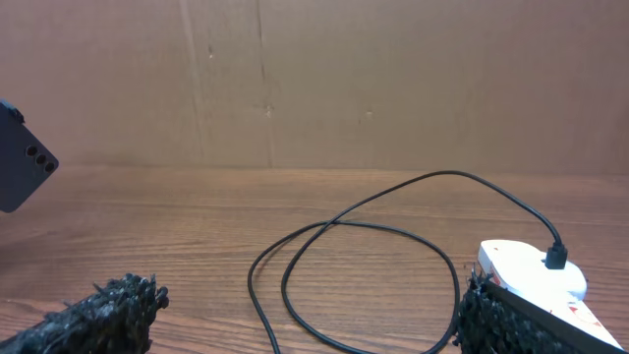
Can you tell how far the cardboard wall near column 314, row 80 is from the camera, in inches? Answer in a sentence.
From where the picture was taken, the cardboard wall near column 314, row 80 is about 22.9 inches away.
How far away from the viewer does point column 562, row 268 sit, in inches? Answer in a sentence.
In camera coordinates, point column 562, row 268 has a depth of 11.0 inches.
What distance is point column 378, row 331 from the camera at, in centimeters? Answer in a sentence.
Measured from the camera, point column 378, row 331 is 30.2 centimeters away.
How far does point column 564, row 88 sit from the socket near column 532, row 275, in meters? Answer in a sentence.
The distance of the socket near column 532, row 275 from point column 564, row 88 is about 0.410 meters.
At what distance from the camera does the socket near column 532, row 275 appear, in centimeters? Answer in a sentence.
The estimated depth of the socket near column 532, row 275 from the camera is 28.1 centimeters.
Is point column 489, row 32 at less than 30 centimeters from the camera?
no
